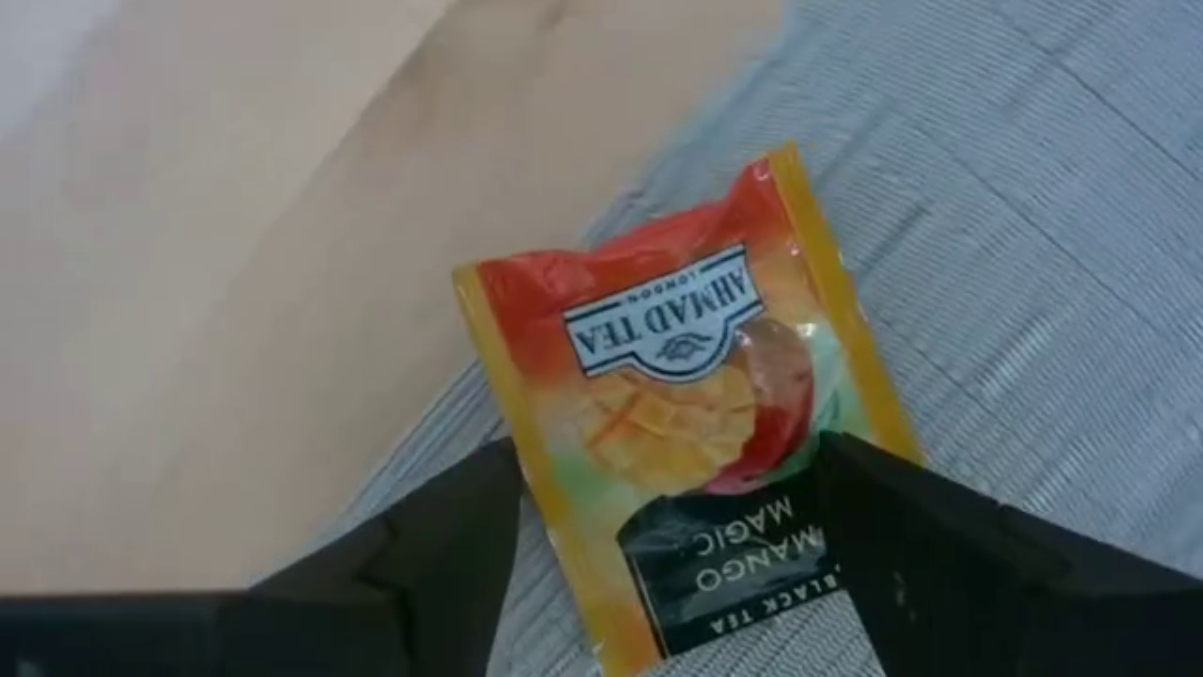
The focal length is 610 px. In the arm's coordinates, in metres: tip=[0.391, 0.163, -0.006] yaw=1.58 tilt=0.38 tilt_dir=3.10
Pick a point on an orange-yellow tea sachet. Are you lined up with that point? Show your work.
Orange-yellow tea sachet: pixel (677, 375)
Spot straight below the gripper: (662, 450)
Gap right in the image ≈ 0.000 m
Gap up in the image ≈ 0.014 m
Image right, in the arm's axes = (cos(yaw), sin(yaw)) = (cos(1.58), sin(1.58)) = (-0.009, 1.000)
Image up, in the arm's axes = (-sin(yaw), cos(yaw)) = (-1.000, -0.009)
Move = gap right × image right + gap up × image up = 0.000 × (-0.009, 1.000) + 0.014 × (-1.000, -0.009) = (-0.014, 0.000) m
New position = tip + move = (0.391, 0.163) + (-0.014, 0.000) = (0.377, 0.163) m
Distance to move = √((-0.014)² + 0.000²) = 0.014 m
Lined up (within 0.02 m)? 0.014 < 0.02, so yes
